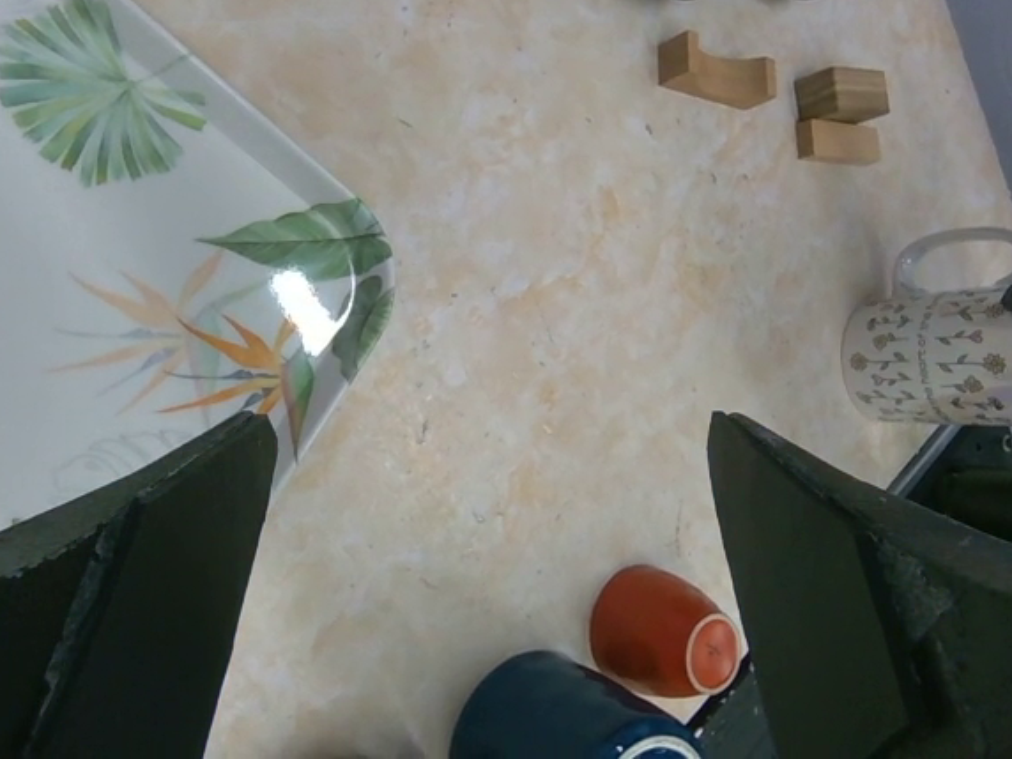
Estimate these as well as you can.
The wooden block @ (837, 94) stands 3 centimetres high.
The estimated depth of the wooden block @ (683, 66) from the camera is 43 centimetres.
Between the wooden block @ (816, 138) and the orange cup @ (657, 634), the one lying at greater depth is the wooden block.
